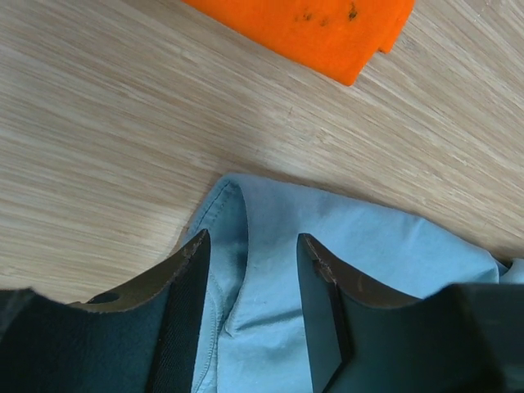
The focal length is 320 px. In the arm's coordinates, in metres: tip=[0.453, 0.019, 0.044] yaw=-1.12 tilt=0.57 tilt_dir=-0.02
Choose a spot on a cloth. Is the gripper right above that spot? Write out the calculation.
Cloth: pixel (251, 344)
Spot straight below the gripper: (252, 232)
Gap right in the picture ≈ 0.003 m
Gap up in the picture ≈ -0.086 m
Picture right, in the arm's axes = (cos(yaw), sin(yaw)) = (cos(-1.12), sin(-1.12)) = (0.436, -0.900)
Picture up, in the arm's axes = (-sin(yaw), cos(yaw)) = (0.900, 0.436)
Move = gap right × picture right + gap up × picture up = 0.003 × (0.436, -0.900) + (-0.086) × (0.900, 0.436) = (-0.076, -0.040) m
Target = tip + move = (0.453, 0.019) + (-0.076, -0.040) = (0.377, -0.021) m
Distance to move = √((-0.076)² + (-0.040)²) = 0.086 m
Lined up (within 0.02 m)? 0.086 ≥ 0.02, so no
